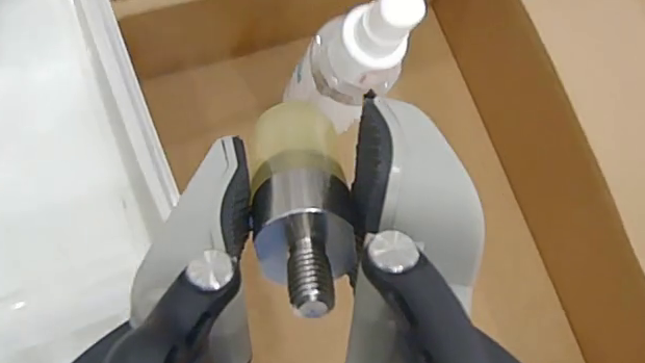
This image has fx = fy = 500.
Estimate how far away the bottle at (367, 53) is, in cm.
19.4
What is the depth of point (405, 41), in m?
0.184
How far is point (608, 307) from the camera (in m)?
0.272
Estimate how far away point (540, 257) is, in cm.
30.8
